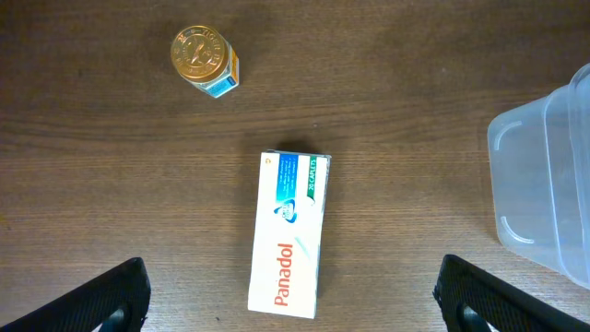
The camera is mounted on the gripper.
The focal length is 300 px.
Is the gold lid to the gripper's left or to its right? -> Left.
Work out how far the gripper fingertips are from the white-and-blue Panadol box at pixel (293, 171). [inches] -> About 5.2 in.
How far does the hand need to go straight ahead to be even with the gold lid (inches)? -> About 6.0 in.
up/down in my cam frame to face the gold lid -> Up.
